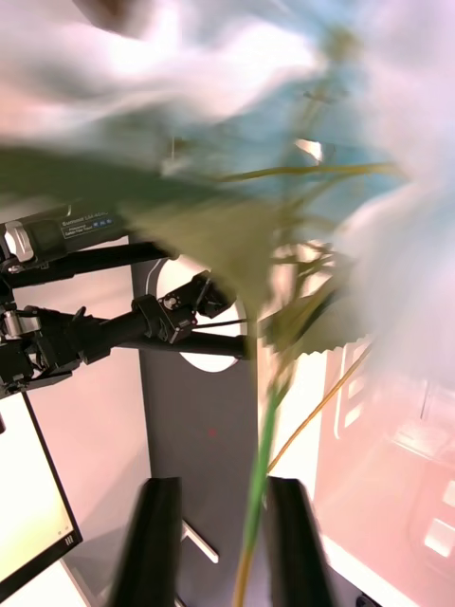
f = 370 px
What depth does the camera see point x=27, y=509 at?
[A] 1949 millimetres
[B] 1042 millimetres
B
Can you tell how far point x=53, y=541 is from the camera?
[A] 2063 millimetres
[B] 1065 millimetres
B
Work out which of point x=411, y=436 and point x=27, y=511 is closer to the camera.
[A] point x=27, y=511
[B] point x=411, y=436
B
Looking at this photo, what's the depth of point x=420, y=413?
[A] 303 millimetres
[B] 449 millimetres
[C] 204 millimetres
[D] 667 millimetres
A
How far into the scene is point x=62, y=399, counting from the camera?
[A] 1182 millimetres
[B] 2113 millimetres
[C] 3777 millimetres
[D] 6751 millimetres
A
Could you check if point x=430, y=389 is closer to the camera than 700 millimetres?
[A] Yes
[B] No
A
